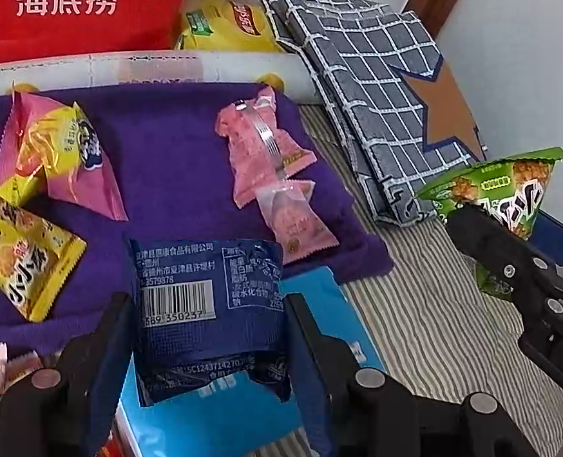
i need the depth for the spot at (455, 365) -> 33.4 centimetres
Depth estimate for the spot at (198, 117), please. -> 35.8 centimetres
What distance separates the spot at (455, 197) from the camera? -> 16.2 centimetres
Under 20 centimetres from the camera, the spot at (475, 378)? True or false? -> False
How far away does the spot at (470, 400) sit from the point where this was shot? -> 7.2 centimetres
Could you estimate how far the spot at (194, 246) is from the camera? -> 11.7 centimetres
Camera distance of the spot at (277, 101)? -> 38.2 centimetres
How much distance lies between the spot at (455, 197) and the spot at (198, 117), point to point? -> 26.6 centimetres
